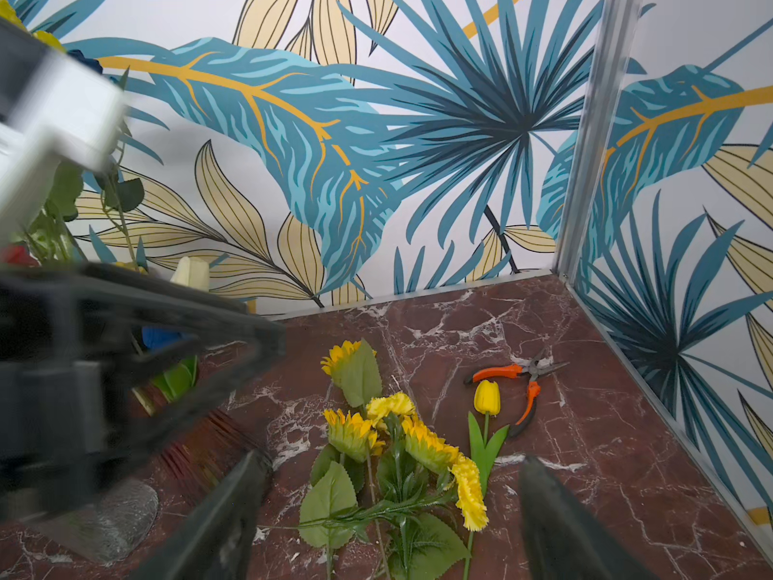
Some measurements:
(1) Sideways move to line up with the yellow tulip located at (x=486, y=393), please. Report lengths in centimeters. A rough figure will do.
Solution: 14 cm right
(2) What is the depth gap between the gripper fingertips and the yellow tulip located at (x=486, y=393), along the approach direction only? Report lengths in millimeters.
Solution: ~296 mm
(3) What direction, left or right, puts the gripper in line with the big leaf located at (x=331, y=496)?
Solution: Left
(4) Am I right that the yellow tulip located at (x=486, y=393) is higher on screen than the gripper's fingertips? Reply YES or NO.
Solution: YES
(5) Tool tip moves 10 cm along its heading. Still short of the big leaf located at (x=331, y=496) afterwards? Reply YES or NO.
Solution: YES
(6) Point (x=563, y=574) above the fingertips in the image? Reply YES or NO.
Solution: NO
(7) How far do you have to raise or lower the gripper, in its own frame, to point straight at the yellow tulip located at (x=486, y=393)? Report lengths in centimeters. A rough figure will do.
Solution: 25 cm down
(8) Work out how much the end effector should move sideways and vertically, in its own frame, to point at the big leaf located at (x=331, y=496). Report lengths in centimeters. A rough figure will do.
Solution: 7 cm left, 30 cm down
